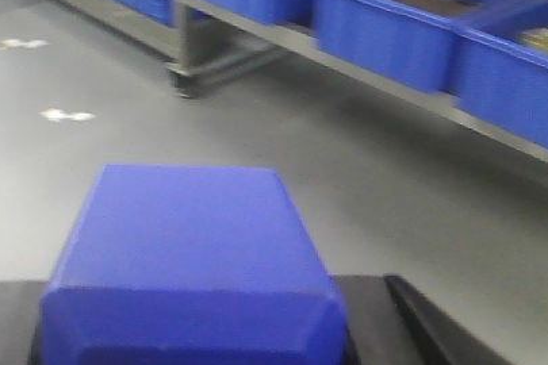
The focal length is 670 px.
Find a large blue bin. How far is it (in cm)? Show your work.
Position in the image: (194, 311)
Opposite edges: (42, 327), (344, 327)
Apparent size = 344 - 42 = 302 px
True size ≈ 4.3 cm
Depth = focal length × true size / apparent size = 670 × 4.3 / 302 = 9.5 cm
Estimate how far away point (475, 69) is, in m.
1.302
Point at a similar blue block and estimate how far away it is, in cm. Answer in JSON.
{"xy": [398, 41], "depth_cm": 142.6}
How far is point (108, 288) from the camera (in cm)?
9.7
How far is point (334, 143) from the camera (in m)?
1.921
